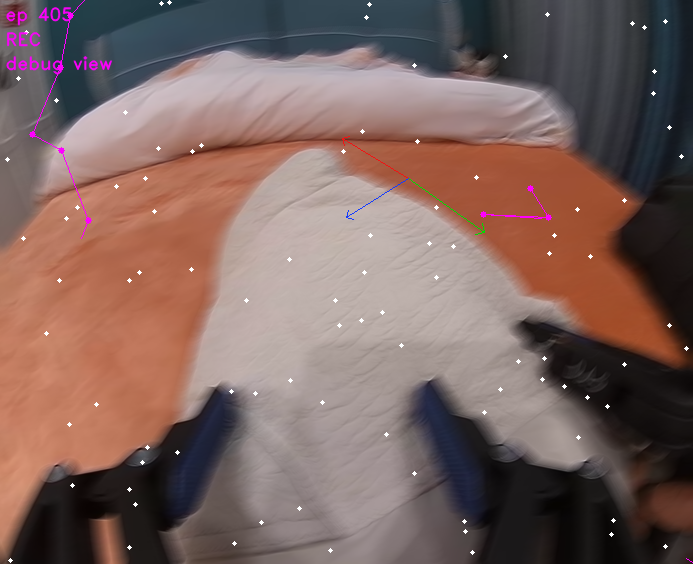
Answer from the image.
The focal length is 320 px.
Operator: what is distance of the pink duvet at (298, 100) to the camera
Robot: 66.1 cm.
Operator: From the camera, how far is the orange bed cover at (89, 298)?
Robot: 32.2 cm.
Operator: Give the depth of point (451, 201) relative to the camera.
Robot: 48.2 cm.
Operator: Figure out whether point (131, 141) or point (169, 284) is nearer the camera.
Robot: Point (169, 284).
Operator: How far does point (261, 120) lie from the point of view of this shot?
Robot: 67.9 cm.
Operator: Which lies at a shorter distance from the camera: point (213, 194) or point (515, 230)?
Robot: Point (515, 230).
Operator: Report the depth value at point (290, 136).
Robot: 72.0 cm.
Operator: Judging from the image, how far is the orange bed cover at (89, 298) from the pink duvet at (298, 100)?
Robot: 60.2 cm.
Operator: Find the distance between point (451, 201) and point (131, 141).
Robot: 77.7 cm.
